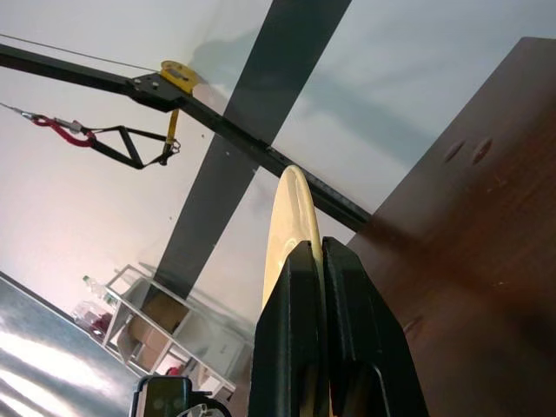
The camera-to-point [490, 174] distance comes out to 34.1 cm.
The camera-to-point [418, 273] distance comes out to 37.4 cm.
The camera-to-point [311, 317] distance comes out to 7.1 cm.
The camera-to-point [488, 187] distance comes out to 33.1 cm.
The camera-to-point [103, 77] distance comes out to 86.4 cm.
